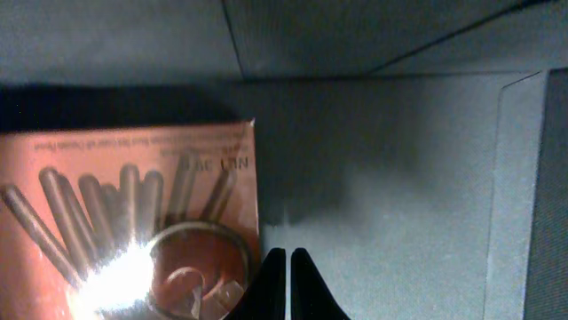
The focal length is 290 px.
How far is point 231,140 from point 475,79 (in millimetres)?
96

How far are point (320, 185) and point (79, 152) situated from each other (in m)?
0.082

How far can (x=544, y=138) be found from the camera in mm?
116

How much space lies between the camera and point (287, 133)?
10.7cm

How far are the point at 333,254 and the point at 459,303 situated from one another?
0.209ft

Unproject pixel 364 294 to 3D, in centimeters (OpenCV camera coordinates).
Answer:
(3.3, 5.7, 12.1)

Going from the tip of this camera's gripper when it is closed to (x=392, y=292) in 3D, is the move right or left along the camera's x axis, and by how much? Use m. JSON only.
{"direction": "right", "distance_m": 0.047}

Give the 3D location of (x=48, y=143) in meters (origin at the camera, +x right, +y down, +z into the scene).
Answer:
(-0.074, -0.005, 0.089)

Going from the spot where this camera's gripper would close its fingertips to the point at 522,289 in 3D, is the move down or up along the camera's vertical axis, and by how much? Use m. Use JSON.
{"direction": "down", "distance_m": 0.024}

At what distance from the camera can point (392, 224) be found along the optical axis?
11.7 centimetres

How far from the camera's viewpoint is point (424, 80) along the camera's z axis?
108mm

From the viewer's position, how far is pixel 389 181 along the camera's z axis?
0.114m

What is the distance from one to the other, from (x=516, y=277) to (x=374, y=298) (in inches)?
2.56

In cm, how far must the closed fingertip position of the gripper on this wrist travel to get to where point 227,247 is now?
1.9

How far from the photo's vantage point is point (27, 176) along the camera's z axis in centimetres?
9.0

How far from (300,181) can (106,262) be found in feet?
0.234

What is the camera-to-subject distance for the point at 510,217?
121mm

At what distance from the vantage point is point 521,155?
11.7 centimetres

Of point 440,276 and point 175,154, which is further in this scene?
point 440,276

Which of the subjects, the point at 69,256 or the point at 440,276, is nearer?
the point at 69,256

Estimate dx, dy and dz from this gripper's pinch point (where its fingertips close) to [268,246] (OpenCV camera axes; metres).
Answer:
(-0.006, -0.001, 0.016)

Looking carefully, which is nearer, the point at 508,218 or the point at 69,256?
the point at 69,256

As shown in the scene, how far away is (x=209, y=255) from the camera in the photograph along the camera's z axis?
9.3cm

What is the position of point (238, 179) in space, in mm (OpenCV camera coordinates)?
(-15, 6, 92)

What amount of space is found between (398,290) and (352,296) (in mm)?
20
